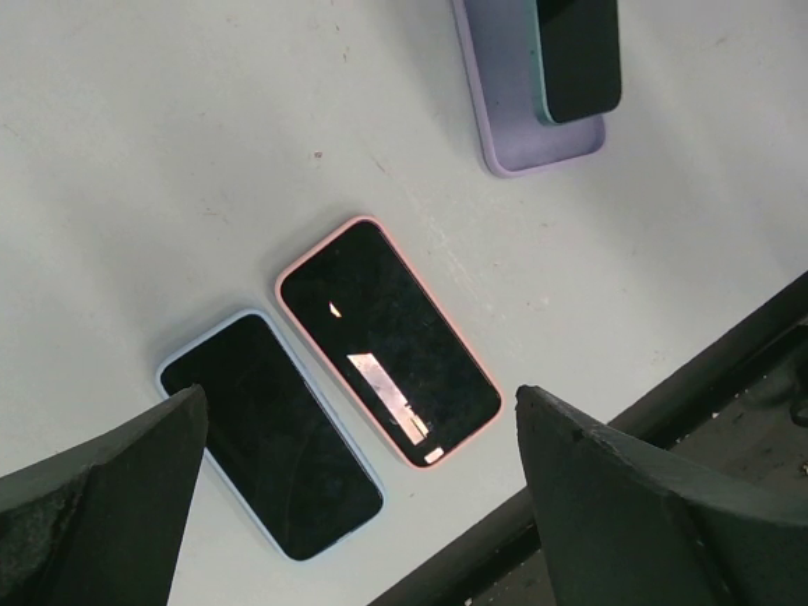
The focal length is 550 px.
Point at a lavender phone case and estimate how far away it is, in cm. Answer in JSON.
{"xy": [529, 145], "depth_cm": 33.1}
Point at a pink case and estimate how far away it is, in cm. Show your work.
Pixel: (385, 344)
Endpoints: (316, 246), (463, 440)
Apparent size = √((463 - 316)² + (440 - 246)²) = 243 px
True size ≈ 14.8 cm
Distance = focal length × true size / apparent size = 550 × 14.8 / 243 = 33.5 cm
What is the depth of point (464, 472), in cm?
35.2
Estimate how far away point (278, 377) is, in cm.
31.7
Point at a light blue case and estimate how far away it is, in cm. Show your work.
Pixel: (271, 433)
Endpoints: (201, 335), (344, 537)
Apparent size = √((344 - 201)² + (537 - 335)²) = 247 px
True size ≈ 14.9 cm
Distance = focal length × true size / apparent size = 550 × 14.9 / 247 = 33.2 cm
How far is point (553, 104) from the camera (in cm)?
25.5
